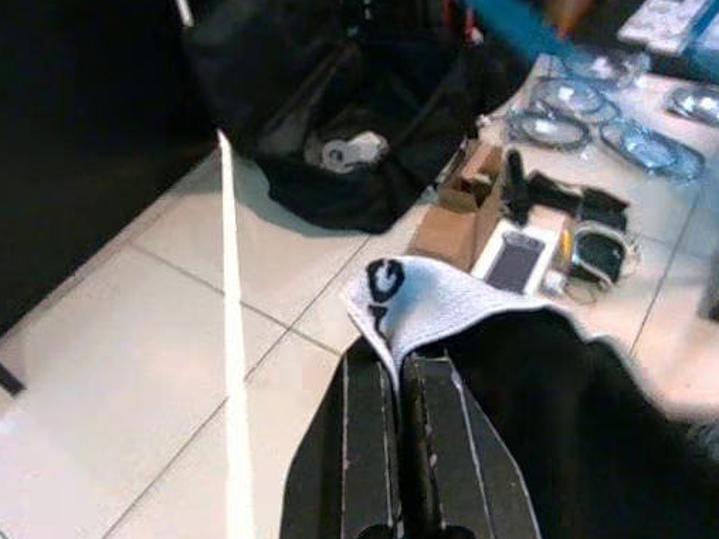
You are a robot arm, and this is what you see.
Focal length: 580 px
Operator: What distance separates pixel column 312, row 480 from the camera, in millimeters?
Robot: 68 mm.
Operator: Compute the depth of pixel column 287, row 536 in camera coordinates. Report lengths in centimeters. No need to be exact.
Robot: 6 cm.
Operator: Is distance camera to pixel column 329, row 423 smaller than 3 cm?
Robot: Nope.
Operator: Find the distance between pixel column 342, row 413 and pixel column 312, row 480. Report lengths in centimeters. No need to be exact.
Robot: 1 cm.
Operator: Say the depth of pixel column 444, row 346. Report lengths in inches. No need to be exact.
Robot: 4 in.
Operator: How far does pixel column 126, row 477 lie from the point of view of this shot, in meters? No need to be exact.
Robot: 0.89 m.
